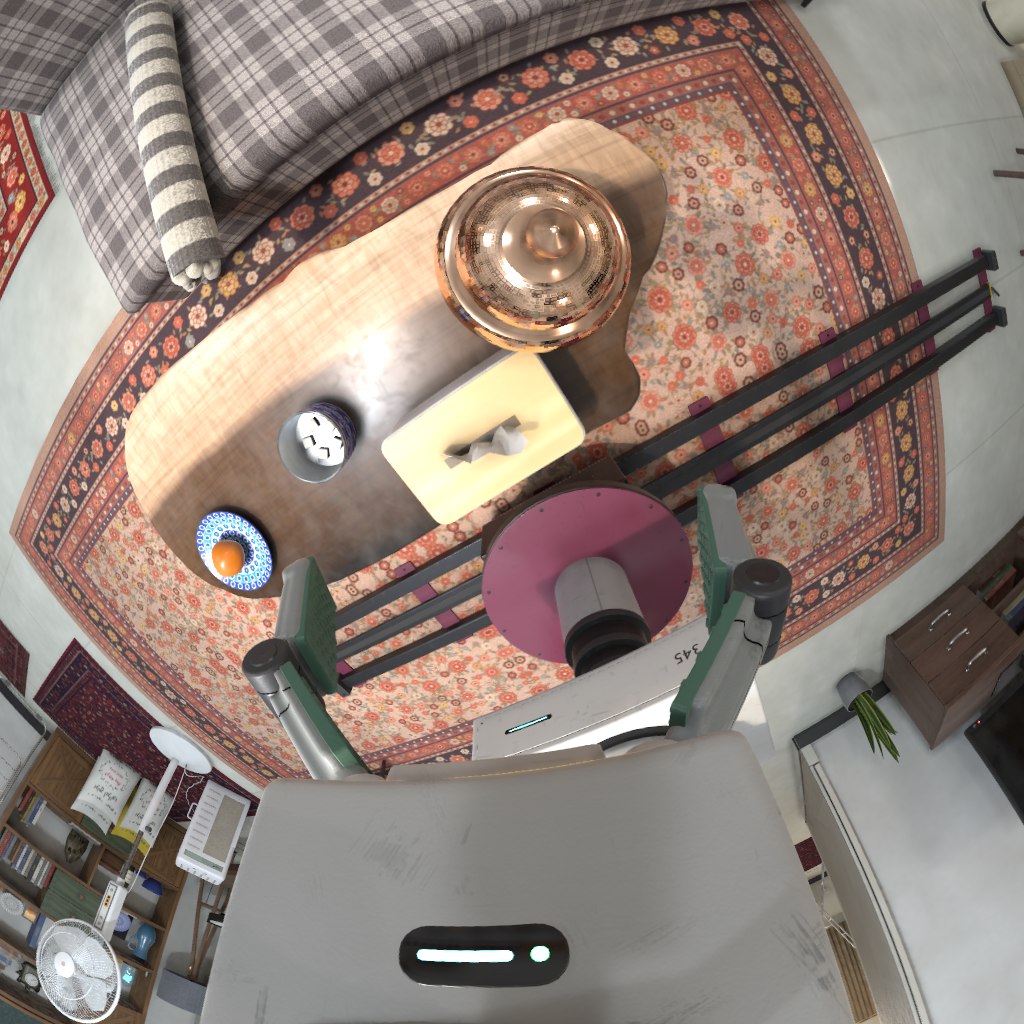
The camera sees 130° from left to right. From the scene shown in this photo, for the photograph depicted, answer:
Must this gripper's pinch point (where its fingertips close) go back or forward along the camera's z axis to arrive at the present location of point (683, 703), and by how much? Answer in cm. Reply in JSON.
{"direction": "back", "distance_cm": 8.3}

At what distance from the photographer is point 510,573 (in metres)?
0.936

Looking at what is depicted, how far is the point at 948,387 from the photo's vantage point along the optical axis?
3.277ft

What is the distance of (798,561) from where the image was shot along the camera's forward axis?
126.7cm

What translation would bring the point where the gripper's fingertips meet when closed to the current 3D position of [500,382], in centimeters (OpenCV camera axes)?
(-1.1, -15.8, 33.3)

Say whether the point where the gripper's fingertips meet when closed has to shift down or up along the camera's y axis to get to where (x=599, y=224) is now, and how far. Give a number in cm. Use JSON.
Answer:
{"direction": "up", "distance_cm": 22.2}

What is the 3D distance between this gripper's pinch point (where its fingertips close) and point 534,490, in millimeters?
979

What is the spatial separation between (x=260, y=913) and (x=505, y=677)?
4.842ft

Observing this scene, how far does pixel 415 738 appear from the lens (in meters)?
1.580

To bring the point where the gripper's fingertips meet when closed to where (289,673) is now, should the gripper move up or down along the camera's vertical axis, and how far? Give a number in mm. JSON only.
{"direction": "down", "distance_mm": 27}

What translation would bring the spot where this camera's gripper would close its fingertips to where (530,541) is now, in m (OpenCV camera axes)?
(0.039, 0.045, 0.746)

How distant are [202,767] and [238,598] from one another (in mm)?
1416

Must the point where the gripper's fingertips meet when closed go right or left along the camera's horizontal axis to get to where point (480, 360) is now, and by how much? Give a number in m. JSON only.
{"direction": "left", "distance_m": 0.040}

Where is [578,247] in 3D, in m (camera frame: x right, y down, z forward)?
(0.046, -0.182, 0.272)

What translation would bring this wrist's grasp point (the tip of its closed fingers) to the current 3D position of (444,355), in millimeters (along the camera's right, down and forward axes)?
(-88, -224, 419)

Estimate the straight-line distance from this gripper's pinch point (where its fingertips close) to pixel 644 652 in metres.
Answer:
0.455

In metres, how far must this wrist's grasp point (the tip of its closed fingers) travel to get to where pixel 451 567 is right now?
1.049

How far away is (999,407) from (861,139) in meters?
1.219

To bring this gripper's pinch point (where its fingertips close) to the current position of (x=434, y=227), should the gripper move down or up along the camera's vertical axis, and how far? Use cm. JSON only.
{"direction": "up", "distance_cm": 38.2}

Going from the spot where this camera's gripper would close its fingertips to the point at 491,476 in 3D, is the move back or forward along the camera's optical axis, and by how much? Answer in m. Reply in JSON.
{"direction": "forward", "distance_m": 0.382}
